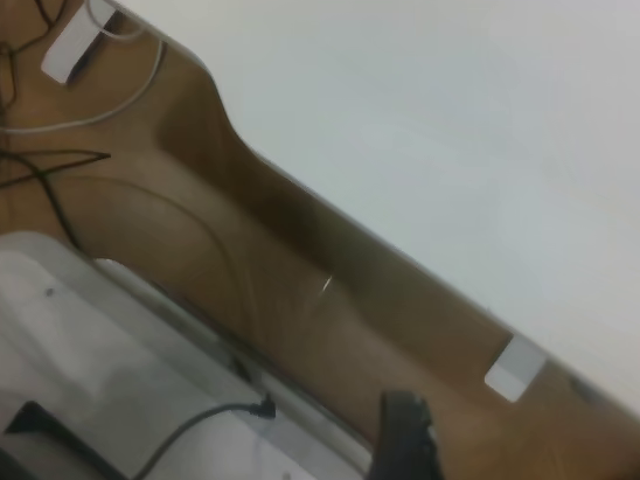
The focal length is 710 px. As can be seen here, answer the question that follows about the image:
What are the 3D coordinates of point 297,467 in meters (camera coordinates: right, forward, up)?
(-0.018, 0.549, -0.176)

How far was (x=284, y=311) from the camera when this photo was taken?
100.0cm

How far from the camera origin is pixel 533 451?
3.057 feet

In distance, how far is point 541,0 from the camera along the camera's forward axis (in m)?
0.380

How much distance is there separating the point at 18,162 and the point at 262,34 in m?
0.825

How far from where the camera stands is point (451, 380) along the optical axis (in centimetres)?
95.7

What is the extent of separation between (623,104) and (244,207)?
71.7 cm

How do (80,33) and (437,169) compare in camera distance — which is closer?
(437,169)

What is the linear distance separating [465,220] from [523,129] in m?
0.057

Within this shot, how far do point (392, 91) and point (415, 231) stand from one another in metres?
0.076

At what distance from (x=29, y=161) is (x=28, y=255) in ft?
1.752

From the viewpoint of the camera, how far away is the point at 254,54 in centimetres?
38.8

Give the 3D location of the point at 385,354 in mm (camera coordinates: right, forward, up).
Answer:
(90, 972, -157)

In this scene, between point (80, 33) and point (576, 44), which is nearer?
point (576, 44)

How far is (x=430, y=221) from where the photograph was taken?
0.368 m

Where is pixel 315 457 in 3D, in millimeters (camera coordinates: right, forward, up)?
(-3, 557, -171)

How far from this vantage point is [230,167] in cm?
104.8

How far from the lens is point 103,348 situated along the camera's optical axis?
0.585 metres

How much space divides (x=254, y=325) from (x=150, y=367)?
42.8 cm

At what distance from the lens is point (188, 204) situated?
3.434 ft

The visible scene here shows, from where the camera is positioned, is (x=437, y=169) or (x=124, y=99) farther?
(x=124, y=99)
